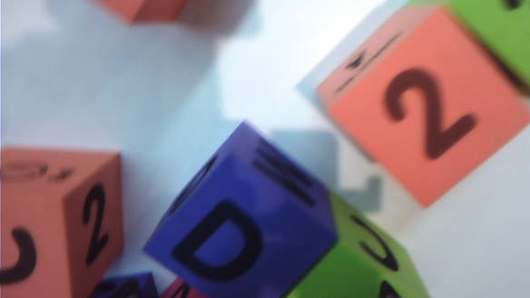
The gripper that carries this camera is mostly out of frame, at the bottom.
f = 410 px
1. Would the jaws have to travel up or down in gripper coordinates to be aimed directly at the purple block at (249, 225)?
down
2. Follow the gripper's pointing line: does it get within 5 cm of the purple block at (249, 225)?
yes
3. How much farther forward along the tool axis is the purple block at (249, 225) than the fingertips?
0.046 m
